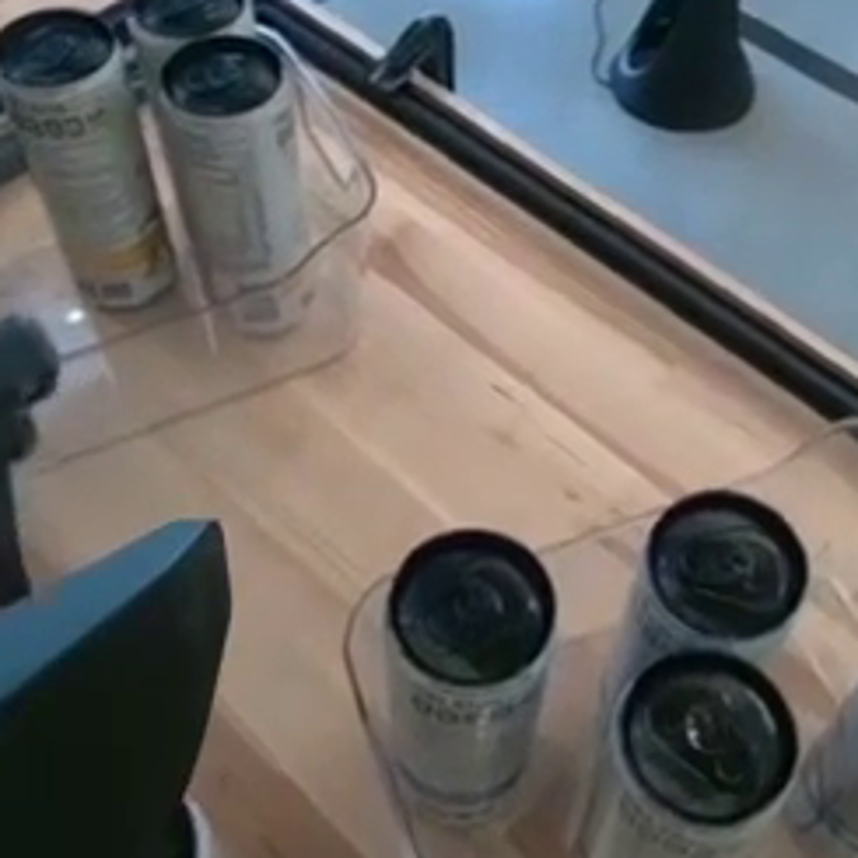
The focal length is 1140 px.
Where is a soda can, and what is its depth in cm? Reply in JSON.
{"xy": [471, 593], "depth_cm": 36.3}
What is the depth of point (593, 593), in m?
0.537
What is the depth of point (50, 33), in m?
0.509
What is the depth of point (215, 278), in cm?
58.3
